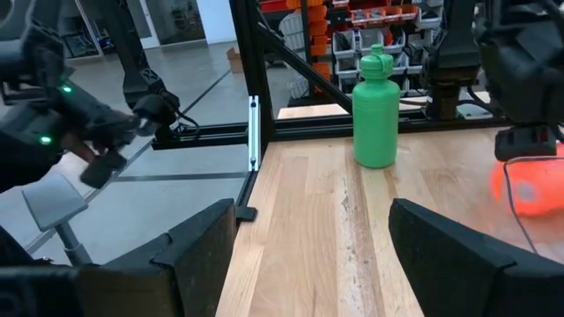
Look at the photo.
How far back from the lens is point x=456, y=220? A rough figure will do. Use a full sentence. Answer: In camera coordinates, point x=456, y=220 has a depth of 367 mm.
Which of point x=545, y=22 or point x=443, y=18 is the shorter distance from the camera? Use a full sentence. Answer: In the depth comparison of point x=545, y=22 and point x=443, y=18, the closer one is point x=545, y=22.
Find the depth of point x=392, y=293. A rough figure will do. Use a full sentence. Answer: Point x=392, y=293 has a depth from the camera of 297 mm.
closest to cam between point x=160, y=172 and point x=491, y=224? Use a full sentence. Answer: Comparing point x=160, y=172 and point x=491, y=224, the smaller distance from the camera belongs to point x=491, y=224.
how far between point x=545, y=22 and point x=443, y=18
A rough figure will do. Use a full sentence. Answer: The vector from point x=545, y=22 to point x=443, y=18 has a length of 240 mm.
